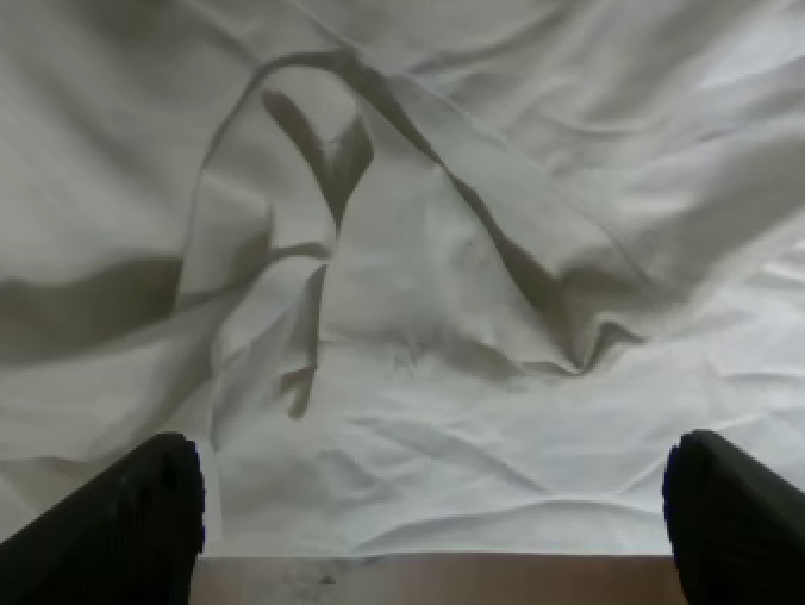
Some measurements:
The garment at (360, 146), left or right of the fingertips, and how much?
Left by 0.017 m
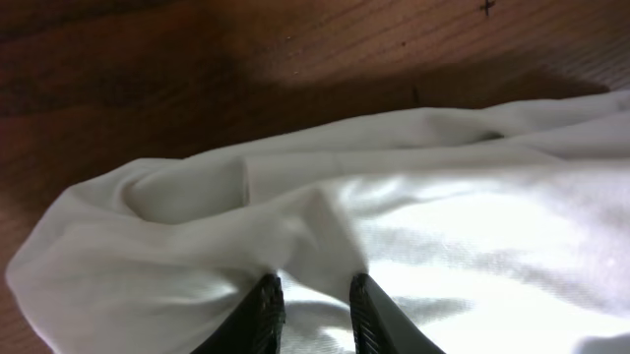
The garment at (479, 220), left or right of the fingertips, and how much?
Right by 0.056 m
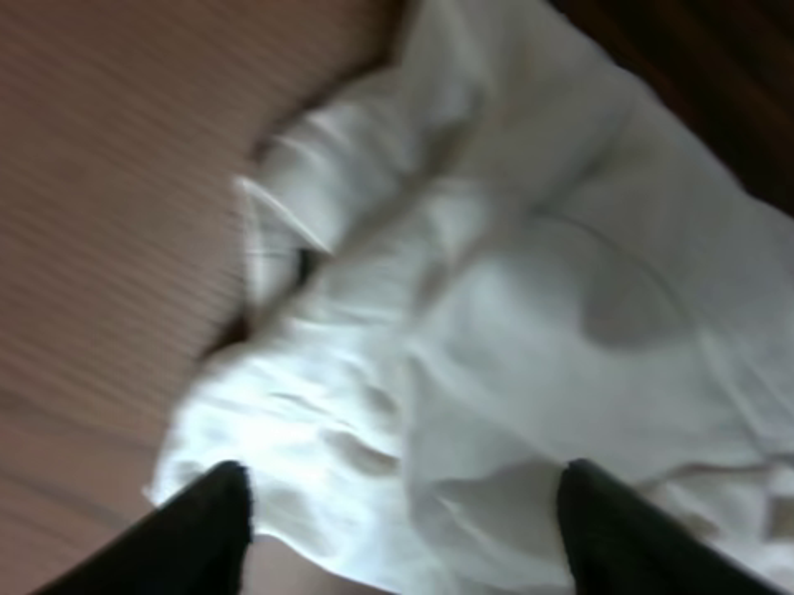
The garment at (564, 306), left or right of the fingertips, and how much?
Right by 0.038 m
